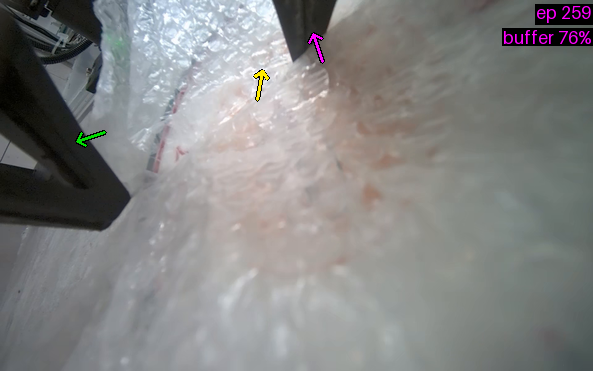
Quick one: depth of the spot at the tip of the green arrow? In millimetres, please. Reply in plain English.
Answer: Roughly 87 millimeters from the viewpoint.
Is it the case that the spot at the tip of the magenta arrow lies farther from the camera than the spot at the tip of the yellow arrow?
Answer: No.
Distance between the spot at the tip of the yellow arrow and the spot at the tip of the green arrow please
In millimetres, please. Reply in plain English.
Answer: Around 87 millimeters, point to point.
